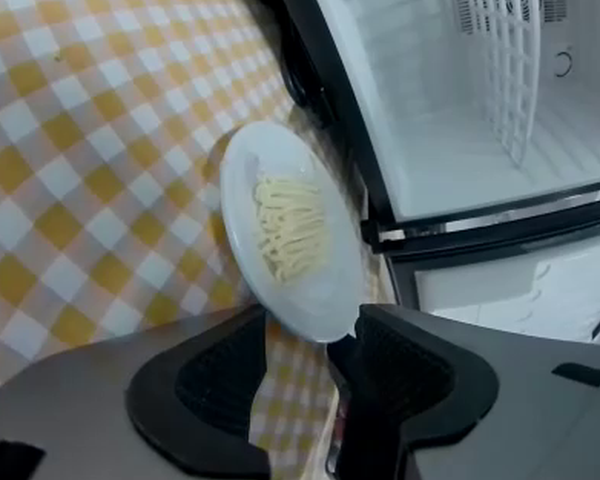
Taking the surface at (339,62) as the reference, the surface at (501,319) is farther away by 170 millimeters.
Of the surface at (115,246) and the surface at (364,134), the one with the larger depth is the surface at (364,134).
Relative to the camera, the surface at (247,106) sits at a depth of 124 millimeters.
